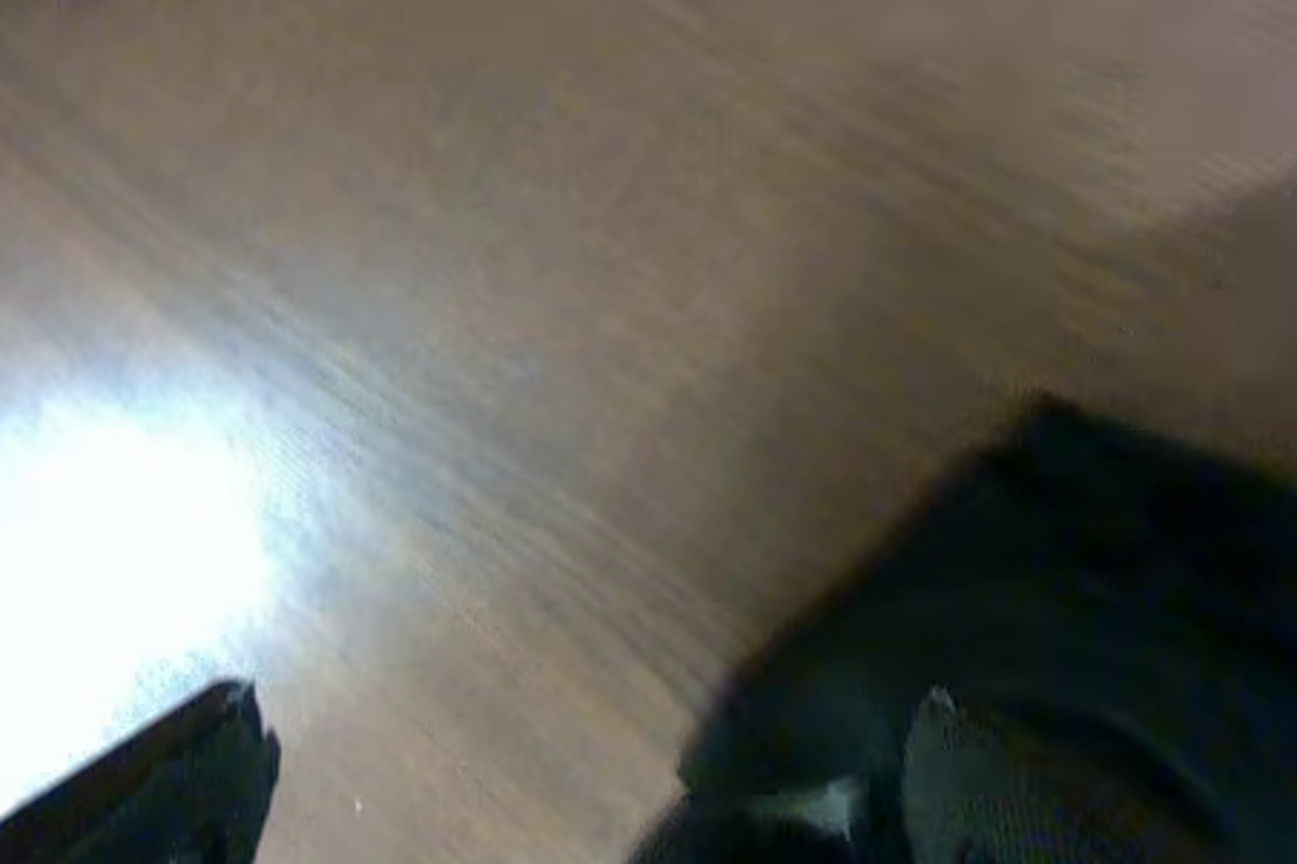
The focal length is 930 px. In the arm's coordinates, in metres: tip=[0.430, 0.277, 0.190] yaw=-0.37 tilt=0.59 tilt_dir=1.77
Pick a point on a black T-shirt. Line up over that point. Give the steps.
Black T-shirt: pixel (1226, 627)
Spot straight below the gripper: (812, 541)
Offset right in the image ≈ 0.099 m
Offset up in the image ≈ -0.013 m
Image right, in the arm's axes = (cos(yaw), sin(yaw)) = (cos(-0.37), sin(-0.37)) = (0.932, -0.362)
Image up, in the arm's axes = (-sin(yaw), cos(yaw)) = (0.362, 0.932)
Move = offset right × image right + offset up × image up = 0.099 × (0.932, -0.362) + (-0.013) × (0.362, 0.932) = (0.088, -0.048) m
Target = tip + move = (0.430, 0.277) + (0.088, -0.048) = (0.518, 0.229) m
Length of the move = √(0.088² + (-0.048)²) = 0.100 m
Lined up already (within 0.02 m)? 0.100 ≥ 0.02, so no
